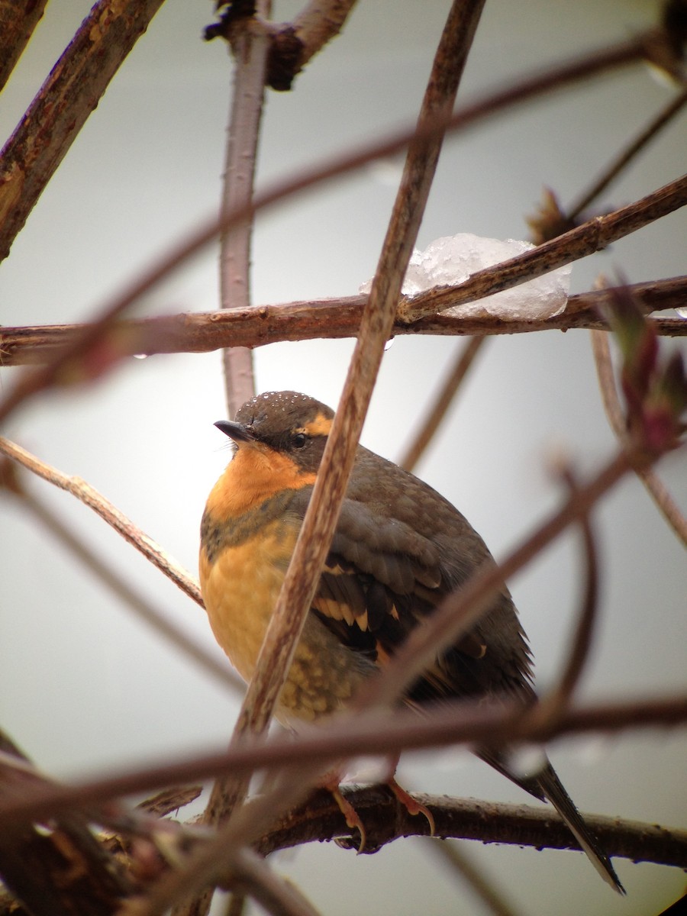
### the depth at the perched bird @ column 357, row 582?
430 millimeters.

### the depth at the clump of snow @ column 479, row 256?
364 millimeters.

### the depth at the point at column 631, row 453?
217 millimeters.

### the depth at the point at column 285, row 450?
473 millimeters.

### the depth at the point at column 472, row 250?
365 millimeters.

